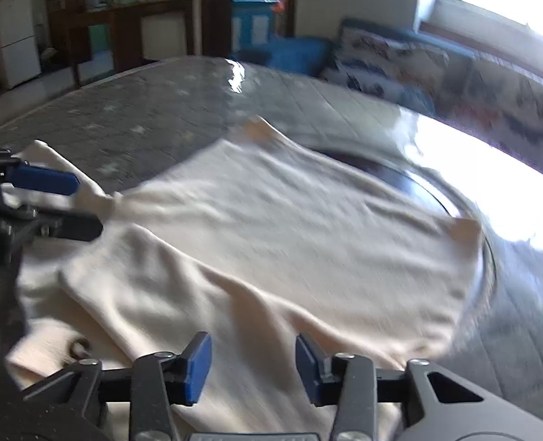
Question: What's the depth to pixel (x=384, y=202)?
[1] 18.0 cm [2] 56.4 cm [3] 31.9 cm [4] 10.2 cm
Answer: [3]

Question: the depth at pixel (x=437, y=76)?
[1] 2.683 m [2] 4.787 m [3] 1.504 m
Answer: [3]

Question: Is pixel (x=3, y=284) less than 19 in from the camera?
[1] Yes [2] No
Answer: [1]

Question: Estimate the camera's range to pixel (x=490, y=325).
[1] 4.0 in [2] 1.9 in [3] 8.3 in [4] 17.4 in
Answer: [3]

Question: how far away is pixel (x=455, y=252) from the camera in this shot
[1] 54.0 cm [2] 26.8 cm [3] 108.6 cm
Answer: [2]

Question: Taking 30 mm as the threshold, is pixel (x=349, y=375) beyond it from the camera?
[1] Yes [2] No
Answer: [1]

